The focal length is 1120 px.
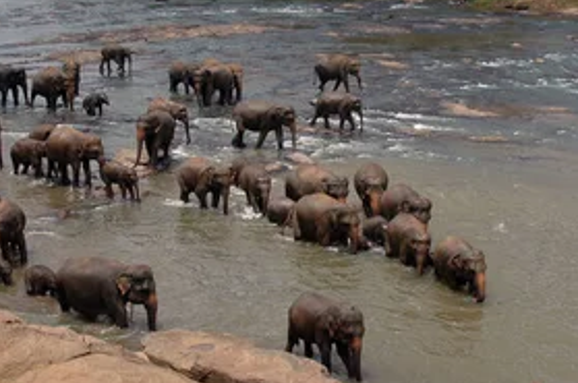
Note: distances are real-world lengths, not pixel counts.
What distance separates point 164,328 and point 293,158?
390 inches

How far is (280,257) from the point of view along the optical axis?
666 inches

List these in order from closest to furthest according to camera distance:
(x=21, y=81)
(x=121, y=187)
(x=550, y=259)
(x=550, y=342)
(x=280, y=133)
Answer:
(x=550, y=342), (x=550, y=259), (x=121, y=187), (x=280, y=133), (x=21, y=81)

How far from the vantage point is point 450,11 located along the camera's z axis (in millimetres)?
54975

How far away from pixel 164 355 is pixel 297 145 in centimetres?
1410

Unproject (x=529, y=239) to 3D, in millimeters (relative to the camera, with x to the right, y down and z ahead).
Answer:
(3923, 777, 18140)

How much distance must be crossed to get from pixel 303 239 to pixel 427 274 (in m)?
2.36

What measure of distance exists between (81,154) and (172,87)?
11062 millimetres

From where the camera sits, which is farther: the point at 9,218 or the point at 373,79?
the point at 373,79

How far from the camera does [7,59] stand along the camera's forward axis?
36.6 m

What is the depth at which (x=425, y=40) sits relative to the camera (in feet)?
146

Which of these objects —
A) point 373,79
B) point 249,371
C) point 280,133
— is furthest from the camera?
point 373,79

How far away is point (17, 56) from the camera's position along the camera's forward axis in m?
36.9

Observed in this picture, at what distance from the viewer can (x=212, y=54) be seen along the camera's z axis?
127ft

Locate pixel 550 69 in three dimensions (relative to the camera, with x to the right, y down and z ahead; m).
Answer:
(8.85, -4.14, 37.64)

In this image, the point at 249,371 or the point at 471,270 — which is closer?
the point at 249,371

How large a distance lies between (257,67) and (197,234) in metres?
19.2

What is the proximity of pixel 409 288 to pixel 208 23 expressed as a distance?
3344cm

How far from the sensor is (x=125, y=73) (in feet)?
113

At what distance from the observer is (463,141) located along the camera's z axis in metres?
25.8

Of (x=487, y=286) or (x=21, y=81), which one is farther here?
(x=21, y=81)

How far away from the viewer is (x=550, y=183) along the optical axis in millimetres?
21961

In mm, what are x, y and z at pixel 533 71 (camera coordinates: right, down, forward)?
(8172, -4017, 37131)
